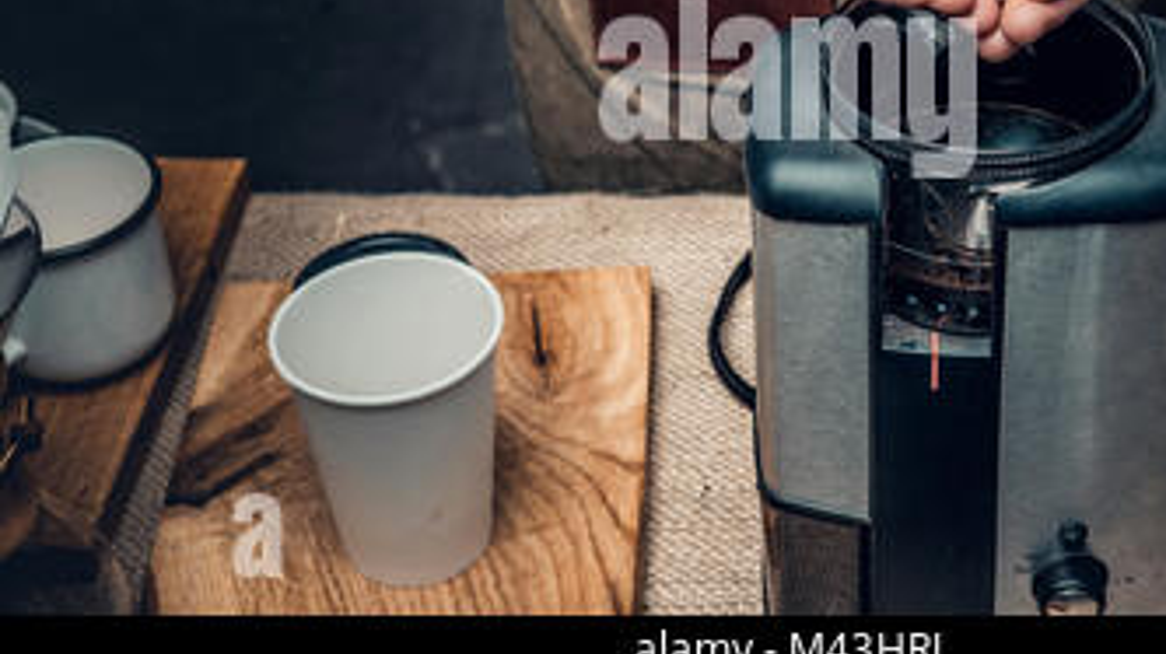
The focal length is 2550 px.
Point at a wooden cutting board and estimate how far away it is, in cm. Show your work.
Position in the image: (533, 466)
Endpoints: (162, 526), (646, 424)
Apparent size = sqrt((646 - 162)**2 + (526 - 424)**2) = 495 px
Physical size ~ 21.0 cm
Distance = focal length * physical size / apparent size = 2550 * 21.0 / 495 = 108.2 cm
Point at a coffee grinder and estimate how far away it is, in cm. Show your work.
Position in the image: (985, 323)
Endpoints: (943, 610), (1076, 15)
Apparent size = sqrt((1076 - 943)**2 + (610 - 15)**2) = 610 px
Physical size ~ 22.4 cm
Distance = focal length * physical size / apparent size = 2550 * 22.4 / 610 = 93.6 cm
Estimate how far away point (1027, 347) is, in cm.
92.2
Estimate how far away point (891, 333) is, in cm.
93.7
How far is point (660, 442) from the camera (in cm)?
111.5
